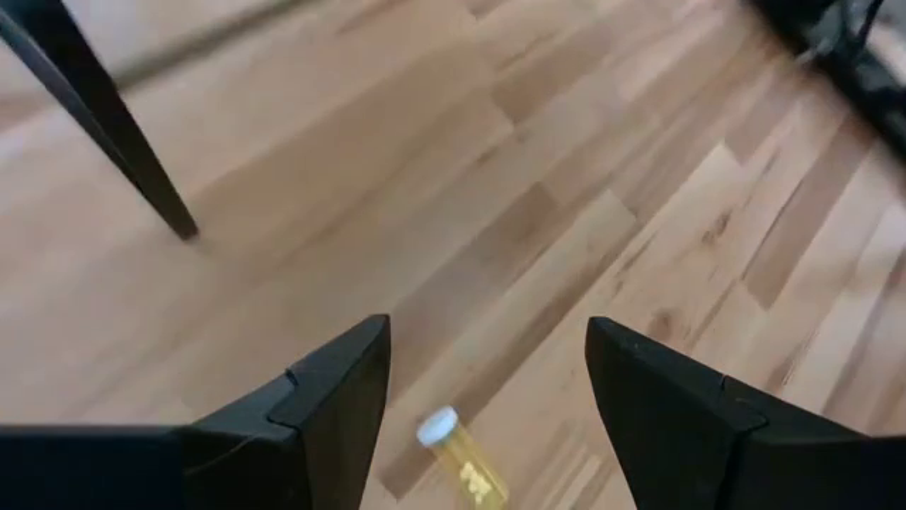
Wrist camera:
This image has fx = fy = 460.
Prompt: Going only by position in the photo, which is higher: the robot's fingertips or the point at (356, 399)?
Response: The robot's fingertips are higher in the photo.

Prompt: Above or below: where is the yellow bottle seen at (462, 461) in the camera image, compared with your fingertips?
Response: The yellow bottle seen at (462, 461) appears below the fingertips in the camera image.

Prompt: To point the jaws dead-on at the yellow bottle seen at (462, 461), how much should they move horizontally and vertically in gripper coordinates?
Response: The alignment correction needed for the yellow bottle seen at (462, 461) in the gripper frame is 0.7 cm left and 16.5 cm down.

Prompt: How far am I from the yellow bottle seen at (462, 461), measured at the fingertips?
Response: Measured at the fingertips, my distance to the yellow bottle seen at (462, 461) is 21.3 cm.

